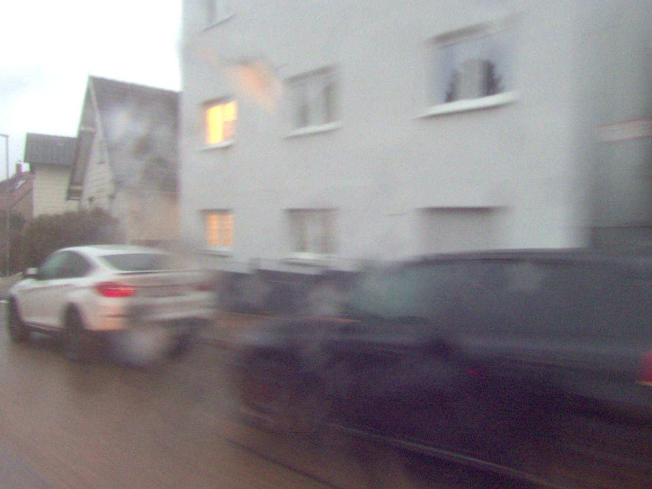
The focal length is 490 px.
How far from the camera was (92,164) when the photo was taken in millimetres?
22171

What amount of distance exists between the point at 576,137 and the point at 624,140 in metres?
1.16

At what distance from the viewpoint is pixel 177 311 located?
7.03 m

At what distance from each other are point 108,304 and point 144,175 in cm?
1369

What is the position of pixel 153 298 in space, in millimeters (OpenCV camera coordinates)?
(-2341, 717, 6873)

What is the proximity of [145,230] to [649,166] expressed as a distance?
53.7 feet

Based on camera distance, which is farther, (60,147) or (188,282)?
(60,147)

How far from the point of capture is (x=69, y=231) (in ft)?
57.2

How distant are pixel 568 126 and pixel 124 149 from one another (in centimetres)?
1746

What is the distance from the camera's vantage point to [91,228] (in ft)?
57.5

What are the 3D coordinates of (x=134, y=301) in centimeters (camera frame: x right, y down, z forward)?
(-253, 74, 673)

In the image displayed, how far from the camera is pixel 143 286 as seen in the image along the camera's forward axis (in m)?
6.79

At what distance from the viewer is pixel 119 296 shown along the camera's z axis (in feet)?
21.8

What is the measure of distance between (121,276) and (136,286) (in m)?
0.23

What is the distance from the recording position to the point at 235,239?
11549 millimetres

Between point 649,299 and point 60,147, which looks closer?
point 649,299

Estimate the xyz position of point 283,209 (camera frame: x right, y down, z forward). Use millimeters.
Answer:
(-871, -706, 10261)

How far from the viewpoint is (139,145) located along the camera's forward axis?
1999 cm

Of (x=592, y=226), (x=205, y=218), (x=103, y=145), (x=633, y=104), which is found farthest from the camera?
(x=103, y=145)

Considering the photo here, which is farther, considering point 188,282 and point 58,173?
point 58,173

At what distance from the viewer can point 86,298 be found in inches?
262

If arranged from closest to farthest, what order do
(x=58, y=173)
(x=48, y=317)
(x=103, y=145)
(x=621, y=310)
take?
(x=621, y=310) < (x=48, y=317) < (x=103, y=145) < (x=58, y=173)

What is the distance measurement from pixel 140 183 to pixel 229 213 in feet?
27.3
